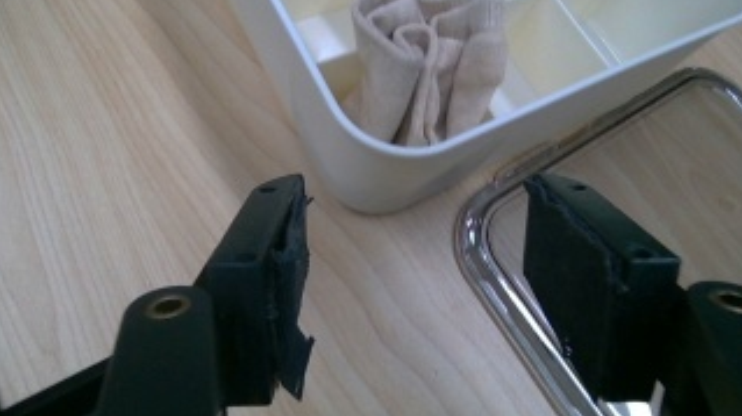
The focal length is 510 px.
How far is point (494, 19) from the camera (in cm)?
18.3
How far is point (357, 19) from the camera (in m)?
0.177
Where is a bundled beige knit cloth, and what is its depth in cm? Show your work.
Pixel: (431, 38)
Opposite edges: (355, 36), (495, 88)
Size in the image = √((495 − 355)² + (88 − 36)²) = 149 px
True size ≈ 5.6 cm
Distance = focal length × true size / size in the image = 510 × 5.6 / 149 = 19.2 cm
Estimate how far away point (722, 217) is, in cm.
25.4
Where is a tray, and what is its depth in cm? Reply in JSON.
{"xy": [687, 159], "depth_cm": 26.5}
